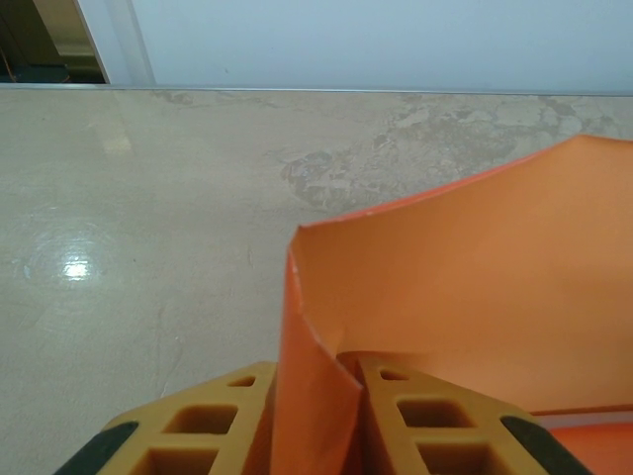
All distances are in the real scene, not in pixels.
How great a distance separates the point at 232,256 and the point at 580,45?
53.2 centimetres

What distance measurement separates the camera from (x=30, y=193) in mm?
339

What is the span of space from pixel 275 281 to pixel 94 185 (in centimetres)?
19.8

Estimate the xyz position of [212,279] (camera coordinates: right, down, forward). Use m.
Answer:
(-0.075, 0.033, 0.288)

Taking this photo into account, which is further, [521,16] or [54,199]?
[521,16]

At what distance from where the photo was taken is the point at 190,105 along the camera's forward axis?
43.4 cm

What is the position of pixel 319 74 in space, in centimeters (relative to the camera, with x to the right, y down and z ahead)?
(1.0, -21.9, 52.6)

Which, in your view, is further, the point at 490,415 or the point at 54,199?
the point at 54,199

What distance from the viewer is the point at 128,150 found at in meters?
0.381

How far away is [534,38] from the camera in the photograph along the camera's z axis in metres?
0.493

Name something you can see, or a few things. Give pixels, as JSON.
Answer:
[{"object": "paper", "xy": [465, 277]}]

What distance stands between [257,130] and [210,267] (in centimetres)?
17.7

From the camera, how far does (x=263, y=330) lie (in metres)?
0.264

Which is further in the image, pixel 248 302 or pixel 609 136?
pixel 609 136

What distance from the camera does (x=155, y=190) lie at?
34.6 centimetres

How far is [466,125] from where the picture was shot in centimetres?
42.5

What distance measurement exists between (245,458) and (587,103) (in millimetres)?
568

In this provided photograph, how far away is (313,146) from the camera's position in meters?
0.392
